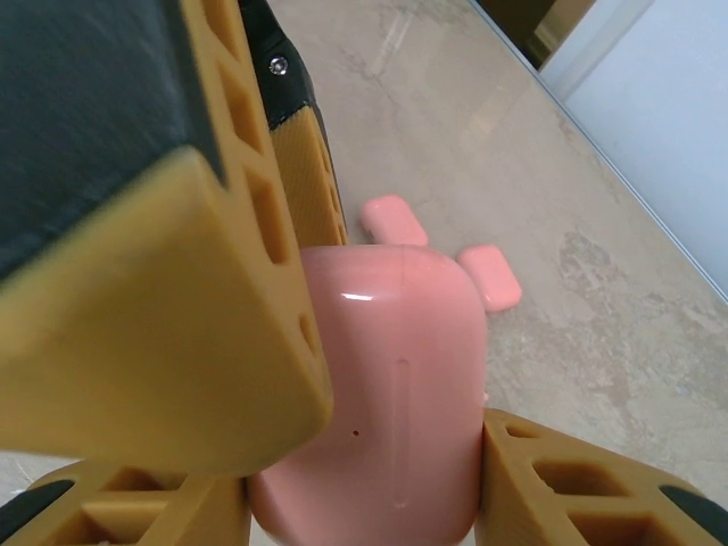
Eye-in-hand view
**Question:** Has the point at (514, 224) got more than 190 millimeters of space between it and the camera? (yes/no)
**Answer:** Yes.

**Question:** Which sits further from the lens, the point at (355, 256) or the point at (507, 383)?
**Answer:** The point at (507, 383).

**Question:** For this image, determine the depth of the point at (302, 506). [millimetres]
**Answer:** 77 millimeters.

**Question:** Which one is more in the foreground, the point at (322, 491) or the point at (563, 375)?
**Answer:** The point at (322, 491).

**Question:** Can you tell how far the point at (427, 295) is from the camera in millimetres?
**Answer:** 72 millimeters.

